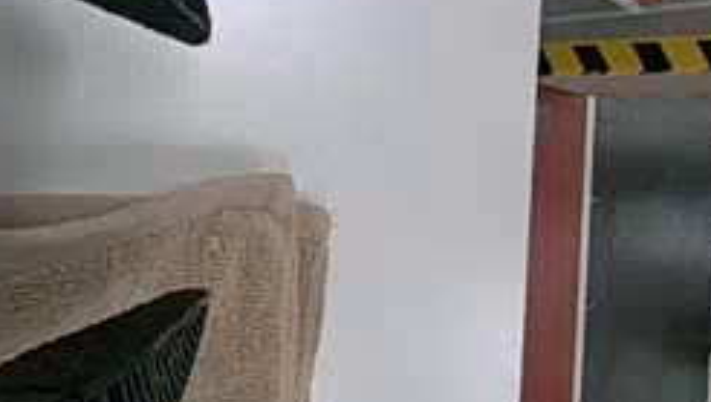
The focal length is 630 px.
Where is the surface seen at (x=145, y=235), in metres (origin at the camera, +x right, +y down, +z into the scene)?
(-0.065, 0.011, 0.208)

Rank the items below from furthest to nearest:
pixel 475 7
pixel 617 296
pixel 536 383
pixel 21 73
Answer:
pixel 617 296 > pixel 536 383 > pixel 475 7 > pixel 21 73

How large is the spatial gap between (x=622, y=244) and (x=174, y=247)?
138.21 inches

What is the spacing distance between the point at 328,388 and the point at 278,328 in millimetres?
57

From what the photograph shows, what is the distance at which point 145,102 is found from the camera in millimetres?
211

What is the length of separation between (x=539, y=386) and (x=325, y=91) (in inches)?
103.28

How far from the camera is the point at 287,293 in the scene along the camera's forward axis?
0.250 m

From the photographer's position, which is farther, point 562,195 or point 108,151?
point 562,195

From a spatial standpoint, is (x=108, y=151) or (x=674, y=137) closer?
(x=108, y=151)

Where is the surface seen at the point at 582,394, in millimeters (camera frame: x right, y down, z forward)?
(1127, 964, 3035)

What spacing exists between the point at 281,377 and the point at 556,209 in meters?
2.524

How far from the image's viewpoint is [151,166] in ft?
0.707

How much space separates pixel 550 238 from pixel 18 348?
257.0cm

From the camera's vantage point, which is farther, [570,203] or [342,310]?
[570,203]

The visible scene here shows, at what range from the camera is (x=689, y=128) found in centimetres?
450.0

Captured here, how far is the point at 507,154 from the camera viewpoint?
405 millimetres

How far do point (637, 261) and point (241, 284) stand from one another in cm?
380.7

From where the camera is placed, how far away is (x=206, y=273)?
0.751ft

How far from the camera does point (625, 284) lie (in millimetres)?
3468

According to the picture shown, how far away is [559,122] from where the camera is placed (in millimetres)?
2548

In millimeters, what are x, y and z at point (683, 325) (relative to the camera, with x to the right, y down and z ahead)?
(2590, 992, 4696)

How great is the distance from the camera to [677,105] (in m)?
4.139

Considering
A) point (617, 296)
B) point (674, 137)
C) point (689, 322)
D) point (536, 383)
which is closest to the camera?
point (536, 383)
